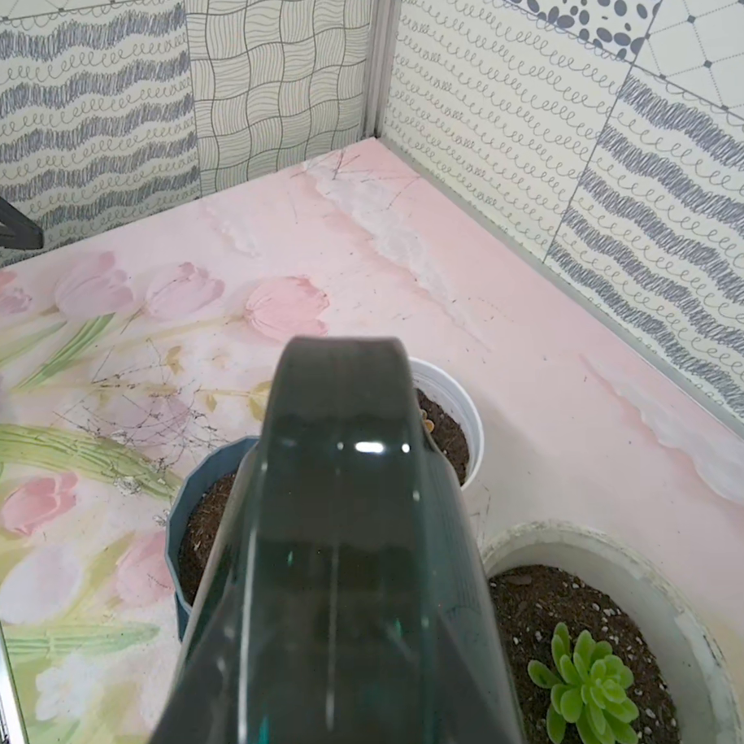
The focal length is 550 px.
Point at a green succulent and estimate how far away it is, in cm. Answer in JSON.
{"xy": [590, 678], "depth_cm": 33.0}
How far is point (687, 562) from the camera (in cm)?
51.1
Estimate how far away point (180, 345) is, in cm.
64.2
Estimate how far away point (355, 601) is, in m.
0.062
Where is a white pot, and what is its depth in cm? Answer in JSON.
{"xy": [563, 546], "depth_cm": 38.1}
